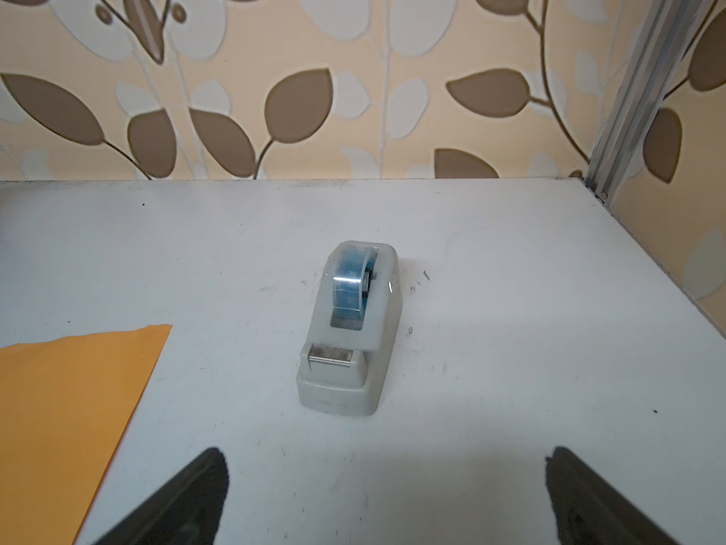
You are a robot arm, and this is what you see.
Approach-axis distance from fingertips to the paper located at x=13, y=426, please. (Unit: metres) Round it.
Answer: Roughly 0.09 metres.
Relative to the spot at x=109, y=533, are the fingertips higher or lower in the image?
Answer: Higher.
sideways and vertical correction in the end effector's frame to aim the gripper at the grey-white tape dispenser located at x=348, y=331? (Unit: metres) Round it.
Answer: Left: 0.02 metres, down: 0.04 metres.
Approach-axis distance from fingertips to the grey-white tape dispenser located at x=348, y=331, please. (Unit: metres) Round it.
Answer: Roughly 0.12 metres.
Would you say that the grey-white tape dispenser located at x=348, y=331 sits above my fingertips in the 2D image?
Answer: Yep.
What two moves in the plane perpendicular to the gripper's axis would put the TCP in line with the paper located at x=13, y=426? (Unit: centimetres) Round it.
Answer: Left: 23 centimetres, down: 8 centimetres.
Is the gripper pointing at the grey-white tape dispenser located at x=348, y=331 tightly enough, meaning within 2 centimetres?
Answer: Nope.
